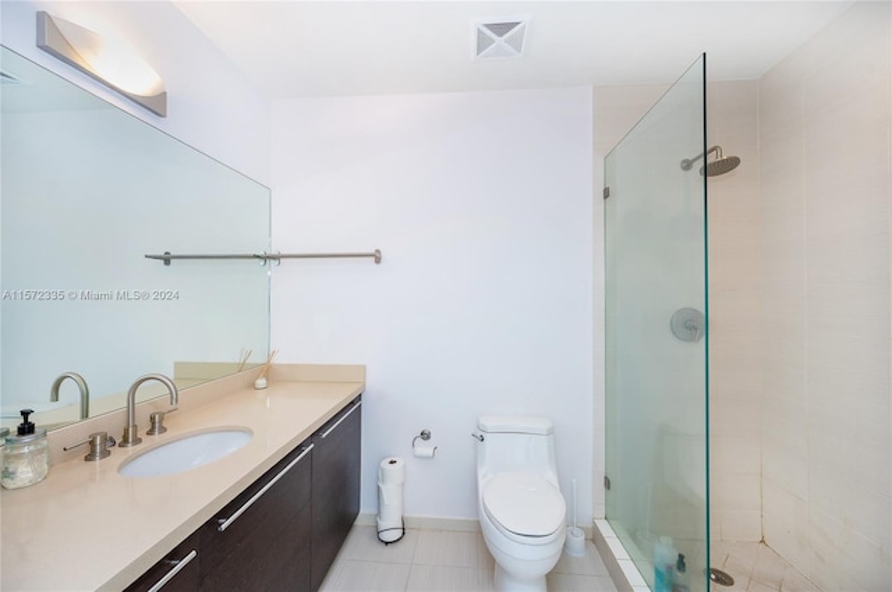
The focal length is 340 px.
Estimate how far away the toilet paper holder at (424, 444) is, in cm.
190.0
